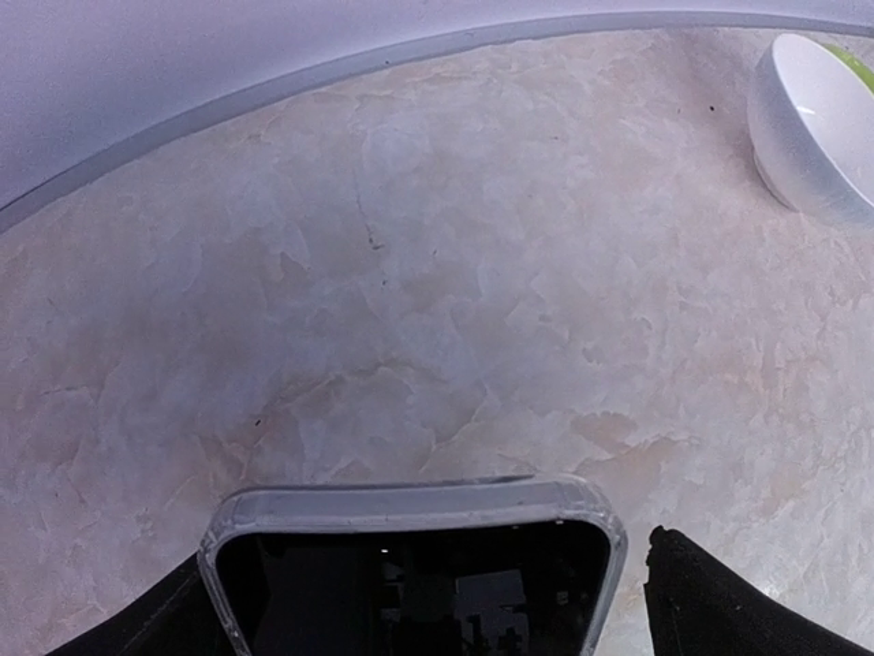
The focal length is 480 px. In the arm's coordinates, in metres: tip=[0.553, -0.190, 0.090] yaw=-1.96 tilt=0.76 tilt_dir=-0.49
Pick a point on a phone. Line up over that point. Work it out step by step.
Phone: at (410, 586)
Going straight down, the gripper lands at: (444, 567)
Error right in the picture ≈ -0.007 m
Error up in the picture ≈ 0.001 m
Picture right, in the arm's axes = (cos(yaw), sin(yaw)) = (cos(-1.96), sin(-1.96)) = (-0.379, -0.925)
Picture up, in the arm's axes = (-sin(yaw), cos(yaw)) = (0.925, -0.379)
Move = error right × picture right + error up × picture up = -0.007 × (-0.379, -0.925) + 0.001 × (0.925, -0.379) = (0.004, 0.006) m
New position = tip + move = (0.553, -0.190) + (0.004, 0.006) = (0.557, -0.184) m
Length of the move = √(0.004² + 0.006²) = 0.007 m
Lined up before the move (within 0.02 m)? 0.007 < 0.02, so yes
